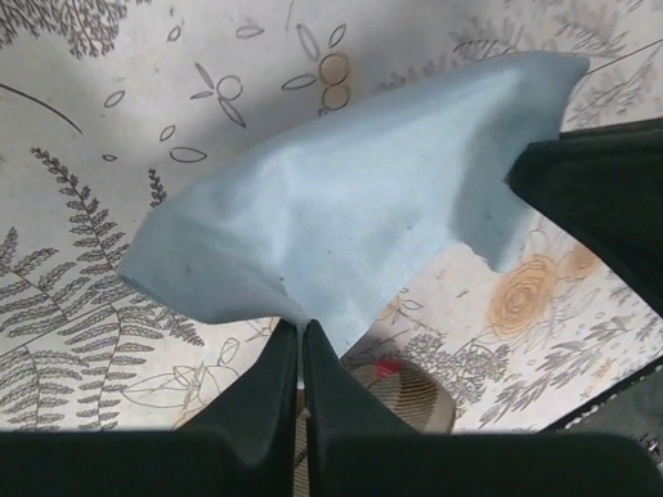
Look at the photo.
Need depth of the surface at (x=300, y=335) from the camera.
Around 13.1 centimeters.
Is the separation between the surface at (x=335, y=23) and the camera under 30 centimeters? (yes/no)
yes
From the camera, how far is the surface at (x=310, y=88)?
The surface at (x=310, y=88) sits about 15.8 centimeters away.
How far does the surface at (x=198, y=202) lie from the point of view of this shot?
That's 12.8 centimeters.
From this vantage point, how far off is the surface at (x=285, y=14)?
It's roughly 14.5 centimeters from the lens.
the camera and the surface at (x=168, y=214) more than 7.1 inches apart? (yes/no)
no
